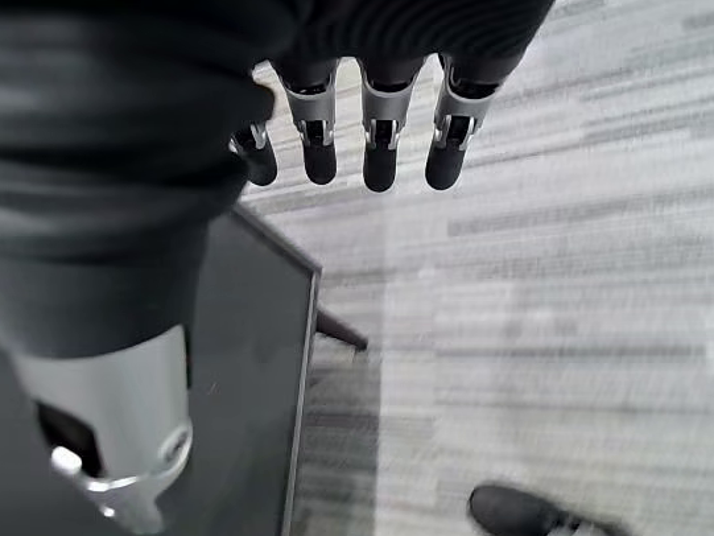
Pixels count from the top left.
Of the pair the surface at column 408, row 263 and the surface at column 329, row 93, the one farther out is the surface at column 408, row 263.
The depth of the surface at column 350, row 349 is 68.7 cm.
The distance between the lens and the surface at column 516, row 297 is 60.9 cm.
In camera coordinates, the surface at column 341, row 306 has a depth of 72.6 cm.
The camera's distance to the surface at column 234, row 343 comes out to 33.8 cm.
The camera is separated from the surface at column 161, row 362 by 7.1 cm.
